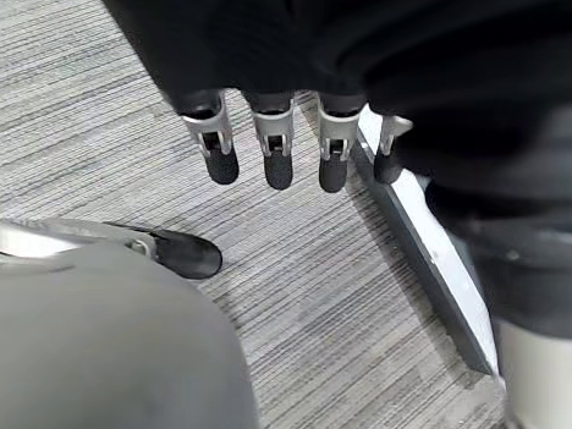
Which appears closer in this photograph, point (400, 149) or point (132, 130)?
point (400, 149)

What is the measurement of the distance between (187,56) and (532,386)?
9.9cm

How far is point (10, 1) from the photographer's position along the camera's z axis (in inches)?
23.51

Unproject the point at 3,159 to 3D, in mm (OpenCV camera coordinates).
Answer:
(-382, -74, 569)

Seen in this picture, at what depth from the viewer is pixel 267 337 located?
24.09 inches

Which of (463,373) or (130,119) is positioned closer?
(130,119)

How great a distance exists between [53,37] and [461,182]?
2.299ft

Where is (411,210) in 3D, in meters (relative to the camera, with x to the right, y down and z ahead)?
(0.184, -0.006, 0.538)

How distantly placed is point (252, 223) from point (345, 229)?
16.4 centimetres

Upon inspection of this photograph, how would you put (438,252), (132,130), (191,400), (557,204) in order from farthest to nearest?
1. (132,130)
2. (438,252)
3. (191,400)
4. (557,204)

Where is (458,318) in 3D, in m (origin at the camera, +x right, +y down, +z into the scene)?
(0.262, 0.157, 0.548)

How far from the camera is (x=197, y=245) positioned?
0.575 meters

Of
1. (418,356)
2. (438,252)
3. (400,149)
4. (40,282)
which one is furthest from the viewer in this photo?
(418,356)

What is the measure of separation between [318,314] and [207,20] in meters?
0.605

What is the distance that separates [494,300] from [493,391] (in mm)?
799

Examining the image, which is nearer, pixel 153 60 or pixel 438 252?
pixel 153 60

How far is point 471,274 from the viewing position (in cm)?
54.2

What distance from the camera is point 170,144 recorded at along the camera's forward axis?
61.9cm

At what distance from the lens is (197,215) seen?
0.614 meters

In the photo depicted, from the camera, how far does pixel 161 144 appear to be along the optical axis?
0.616 meters

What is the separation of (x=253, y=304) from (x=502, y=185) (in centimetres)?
58.8

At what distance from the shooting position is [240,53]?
78 millimetres

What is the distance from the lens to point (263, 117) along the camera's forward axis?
156 mm
